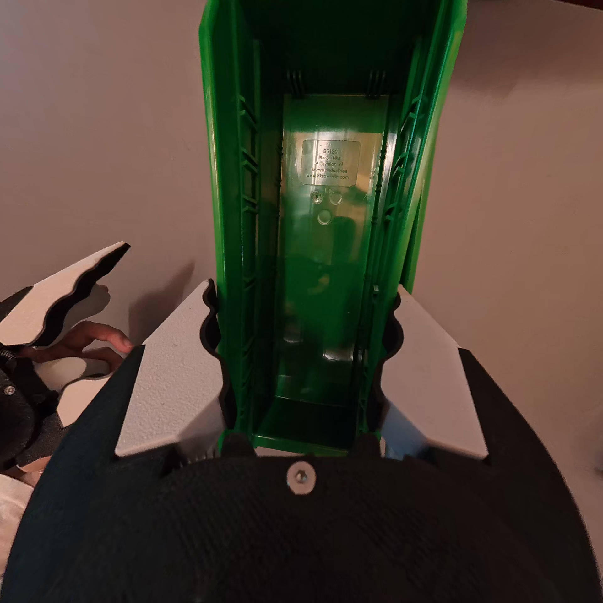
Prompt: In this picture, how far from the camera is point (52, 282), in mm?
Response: 180 mm.

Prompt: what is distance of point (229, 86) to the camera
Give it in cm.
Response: 11.9 cm.

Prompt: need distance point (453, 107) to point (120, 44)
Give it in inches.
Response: 12.5 in.

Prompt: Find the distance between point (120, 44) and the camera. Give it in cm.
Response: 24.3 cm.

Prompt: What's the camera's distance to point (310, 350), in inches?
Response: 8.3 in.

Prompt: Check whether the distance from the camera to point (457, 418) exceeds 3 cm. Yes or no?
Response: Yes.

